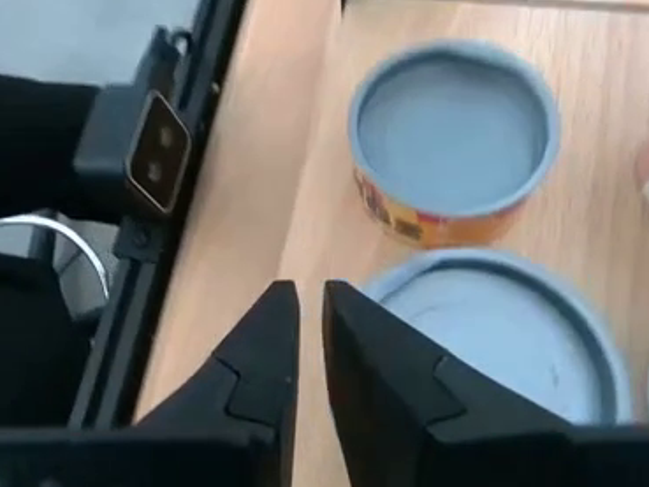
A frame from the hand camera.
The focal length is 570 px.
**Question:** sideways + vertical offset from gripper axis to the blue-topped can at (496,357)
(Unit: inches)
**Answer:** It's 1.7 inches to the right and 0.9 inches down.

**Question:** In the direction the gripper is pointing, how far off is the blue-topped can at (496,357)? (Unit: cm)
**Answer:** It's 1.7 centimetres.

